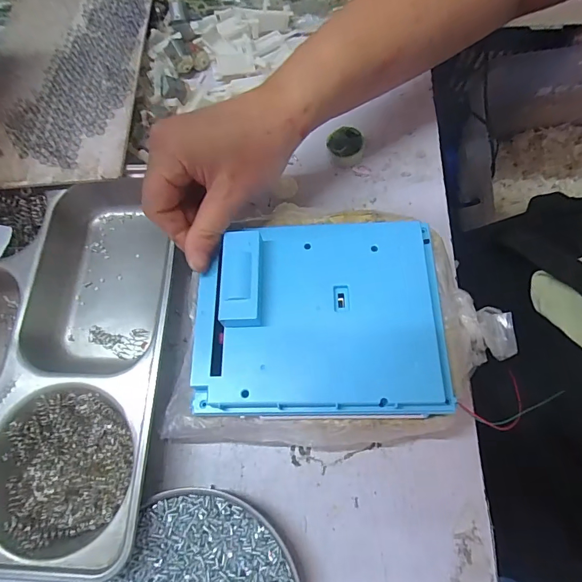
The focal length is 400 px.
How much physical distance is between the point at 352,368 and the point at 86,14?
1.361 feet

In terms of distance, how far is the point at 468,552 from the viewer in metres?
0.252

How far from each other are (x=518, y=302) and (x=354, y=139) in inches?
8.12

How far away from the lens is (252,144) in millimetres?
234

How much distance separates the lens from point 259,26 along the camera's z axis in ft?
1.340

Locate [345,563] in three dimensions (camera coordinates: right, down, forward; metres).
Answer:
(0.035, 0.176, 0.256)

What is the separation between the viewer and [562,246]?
1.112ft

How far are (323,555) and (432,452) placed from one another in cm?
9.9

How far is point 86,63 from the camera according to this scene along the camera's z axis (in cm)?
35.8

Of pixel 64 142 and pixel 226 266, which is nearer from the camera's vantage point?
pixel 226 266

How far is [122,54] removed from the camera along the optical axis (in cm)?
36.1

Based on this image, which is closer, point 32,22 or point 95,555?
point 95,555

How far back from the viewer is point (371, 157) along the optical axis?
0.354 metres

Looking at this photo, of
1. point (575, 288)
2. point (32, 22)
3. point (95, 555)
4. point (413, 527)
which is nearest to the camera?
point (95, 555)

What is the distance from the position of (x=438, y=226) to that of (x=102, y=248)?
0.286 m

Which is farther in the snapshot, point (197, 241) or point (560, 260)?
point (560, 260)

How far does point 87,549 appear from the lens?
0.762ft

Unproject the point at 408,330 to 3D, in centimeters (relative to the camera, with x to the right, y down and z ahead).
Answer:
(7.3, 2.4, 24.6)

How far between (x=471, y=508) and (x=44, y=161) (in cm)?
40.7

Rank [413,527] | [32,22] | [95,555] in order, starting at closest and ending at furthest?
[95,555] < [413,527] < [32,22]

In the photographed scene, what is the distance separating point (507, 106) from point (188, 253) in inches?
33.15

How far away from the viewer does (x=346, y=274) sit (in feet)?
0.849

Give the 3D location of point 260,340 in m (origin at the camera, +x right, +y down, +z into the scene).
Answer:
(-0.019, 0.031, 0.246)
